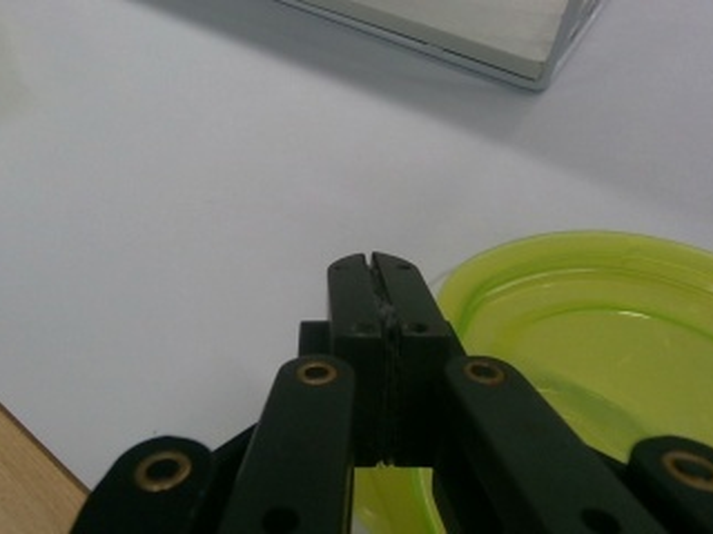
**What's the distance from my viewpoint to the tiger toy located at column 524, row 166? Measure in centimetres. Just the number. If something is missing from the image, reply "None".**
None

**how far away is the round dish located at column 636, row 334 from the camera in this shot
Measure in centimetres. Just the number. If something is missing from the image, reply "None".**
17.4

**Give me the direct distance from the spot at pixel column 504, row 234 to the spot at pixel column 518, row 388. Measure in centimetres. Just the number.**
13.9

